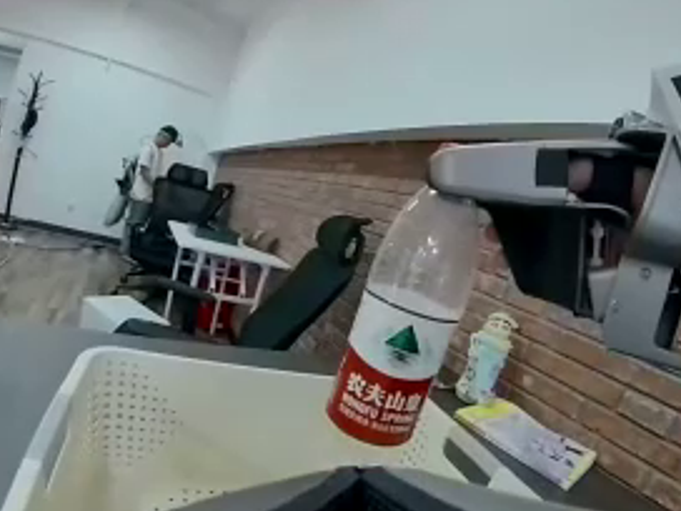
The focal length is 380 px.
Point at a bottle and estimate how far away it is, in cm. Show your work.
Pixel: (399, 311)
Endpoints: (362, 302), (450, 337)
Apparent size = √((450 − 362)² + (337 − 302)²) = 95 px
Physical size ≈ 5.7 cm
Distance = focal length × physical size / apparent size = 380 × 5.7 / 95 = 22.8 cm
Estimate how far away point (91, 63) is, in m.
3.50
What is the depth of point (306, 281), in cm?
133.4
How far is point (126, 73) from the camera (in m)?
3.73
